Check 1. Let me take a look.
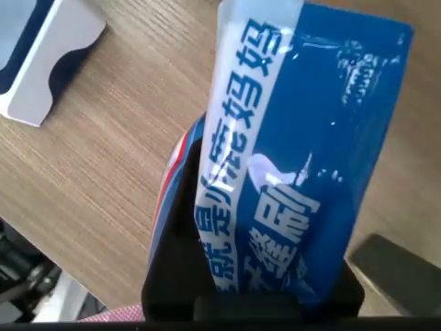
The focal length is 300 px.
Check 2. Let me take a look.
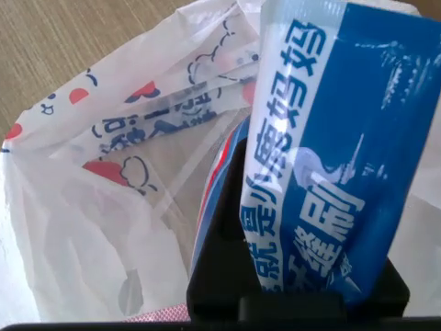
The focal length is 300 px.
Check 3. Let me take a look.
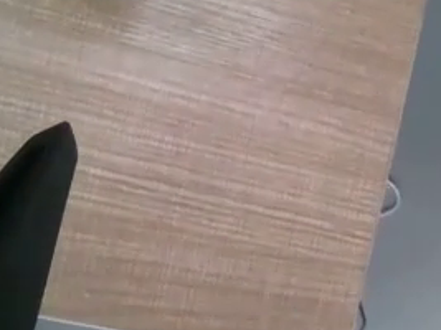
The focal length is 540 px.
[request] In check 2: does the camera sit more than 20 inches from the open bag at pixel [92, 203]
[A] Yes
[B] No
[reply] [B]
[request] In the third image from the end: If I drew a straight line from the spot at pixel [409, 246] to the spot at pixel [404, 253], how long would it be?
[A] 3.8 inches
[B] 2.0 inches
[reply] [B]
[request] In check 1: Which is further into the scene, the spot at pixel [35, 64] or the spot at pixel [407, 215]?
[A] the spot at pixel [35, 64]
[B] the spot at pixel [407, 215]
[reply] [B]
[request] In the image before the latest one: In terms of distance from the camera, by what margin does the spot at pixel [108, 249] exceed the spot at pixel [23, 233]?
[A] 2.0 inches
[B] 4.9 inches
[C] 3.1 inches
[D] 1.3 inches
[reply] [D]
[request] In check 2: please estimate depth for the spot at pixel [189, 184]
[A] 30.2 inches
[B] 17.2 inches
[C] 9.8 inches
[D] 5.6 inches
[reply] [C]
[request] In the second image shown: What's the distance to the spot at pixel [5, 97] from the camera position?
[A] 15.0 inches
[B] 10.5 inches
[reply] [B]
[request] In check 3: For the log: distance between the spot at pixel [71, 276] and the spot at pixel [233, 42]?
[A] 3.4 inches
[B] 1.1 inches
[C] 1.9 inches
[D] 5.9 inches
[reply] [D]
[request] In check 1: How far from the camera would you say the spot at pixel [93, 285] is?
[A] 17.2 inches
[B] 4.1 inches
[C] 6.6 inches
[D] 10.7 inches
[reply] [D]
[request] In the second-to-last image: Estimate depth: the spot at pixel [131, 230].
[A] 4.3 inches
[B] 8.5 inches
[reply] [B]
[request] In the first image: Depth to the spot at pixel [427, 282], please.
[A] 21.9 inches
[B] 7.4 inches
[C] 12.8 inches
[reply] [B]
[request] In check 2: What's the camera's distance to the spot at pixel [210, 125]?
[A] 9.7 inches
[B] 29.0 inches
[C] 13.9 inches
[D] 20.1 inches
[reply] [A]
